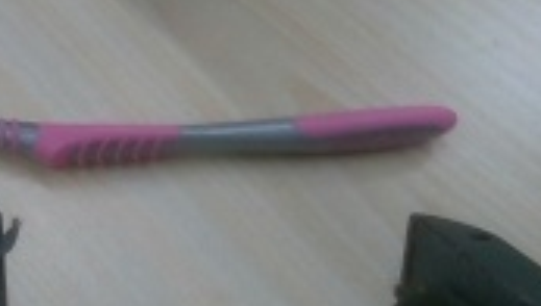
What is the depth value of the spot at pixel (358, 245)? 18.6 centimetres
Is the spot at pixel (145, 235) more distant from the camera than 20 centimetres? No
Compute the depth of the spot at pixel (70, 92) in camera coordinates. 19.2 centimetres
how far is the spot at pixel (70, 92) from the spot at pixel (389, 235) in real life 9.7 centimetres
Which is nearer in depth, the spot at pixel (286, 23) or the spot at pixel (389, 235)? The spot at pixel (389, 235)
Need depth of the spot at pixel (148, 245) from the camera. 17.1 centimetres
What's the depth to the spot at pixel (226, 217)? 18.1 centimetres
